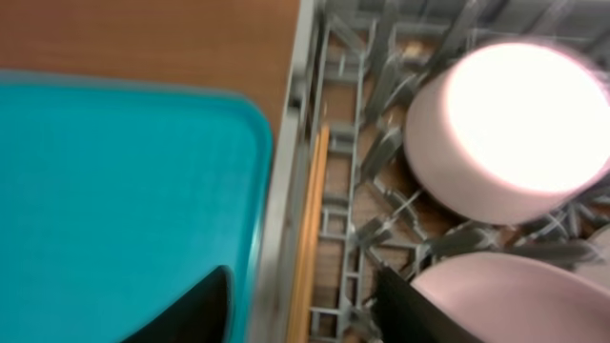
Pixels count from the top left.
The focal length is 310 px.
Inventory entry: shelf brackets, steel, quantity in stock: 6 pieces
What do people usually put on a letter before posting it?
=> A postage stamp
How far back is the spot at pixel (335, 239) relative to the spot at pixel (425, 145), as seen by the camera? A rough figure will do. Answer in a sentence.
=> The difference in camera distance, the spot at pixel (335, 239) minus the spot at pixel (425, 145), is 4 centimeters.
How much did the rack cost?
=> I can't tell the rack's price from a photo.
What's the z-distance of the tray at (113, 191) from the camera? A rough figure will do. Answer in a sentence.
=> The tray at (113, 191) sits 27 centimeters from the camera.
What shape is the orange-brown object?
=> It is long, thin and straight, like a stick.
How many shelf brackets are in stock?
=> There are 6 pieces in stock.
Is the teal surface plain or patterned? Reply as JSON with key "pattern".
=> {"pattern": "plain"}
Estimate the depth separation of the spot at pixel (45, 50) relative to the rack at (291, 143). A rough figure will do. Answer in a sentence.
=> The spot at pixel (45, 50) is more remote from the camera than the rack at (291, 143) by 16 centimeters.
